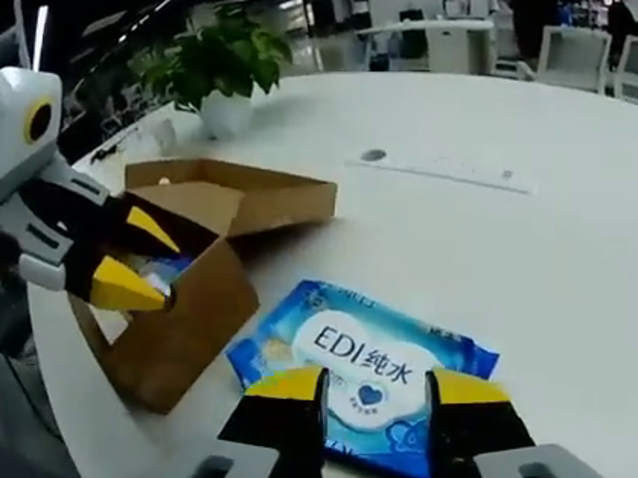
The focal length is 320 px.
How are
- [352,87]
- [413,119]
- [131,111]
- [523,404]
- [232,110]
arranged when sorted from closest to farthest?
1. [523,404]
2. [413,119]
3. [232,110]
4. [352,87]
5. [131,111]

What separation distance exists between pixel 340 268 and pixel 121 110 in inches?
235.97

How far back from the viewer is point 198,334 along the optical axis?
25.9 centimetres

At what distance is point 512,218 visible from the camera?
0.32 m

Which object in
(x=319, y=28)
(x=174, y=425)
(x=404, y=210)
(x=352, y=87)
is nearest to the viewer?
(x=174, y=425)

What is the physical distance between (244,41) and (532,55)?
7.868 feet

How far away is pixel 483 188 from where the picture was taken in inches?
14.64

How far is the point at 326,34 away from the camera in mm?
4965

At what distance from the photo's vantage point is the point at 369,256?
0.33 meters

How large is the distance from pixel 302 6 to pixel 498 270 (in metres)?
6.41

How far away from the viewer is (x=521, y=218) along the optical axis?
0.31 m

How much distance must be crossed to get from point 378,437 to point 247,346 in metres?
0.12

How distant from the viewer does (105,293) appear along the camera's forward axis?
0.16 m

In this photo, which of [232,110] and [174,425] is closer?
[174,425]

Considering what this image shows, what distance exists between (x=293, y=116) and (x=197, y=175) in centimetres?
34.2

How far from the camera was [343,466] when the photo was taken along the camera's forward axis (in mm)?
181

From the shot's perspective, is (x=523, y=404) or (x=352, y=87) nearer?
(x=523, y=404)

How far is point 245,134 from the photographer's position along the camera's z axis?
2.424ft

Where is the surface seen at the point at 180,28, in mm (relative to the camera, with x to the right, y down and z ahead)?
(-2973, -4045, 4995)

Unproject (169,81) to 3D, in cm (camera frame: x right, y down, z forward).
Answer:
(-36.9, -35.7, 63.9)

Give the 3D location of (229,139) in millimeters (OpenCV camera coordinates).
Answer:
(-228, -240, 750)

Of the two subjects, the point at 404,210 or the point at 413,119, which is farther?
the point at 413,119

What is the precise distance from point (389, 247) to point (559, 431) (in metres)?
0.24
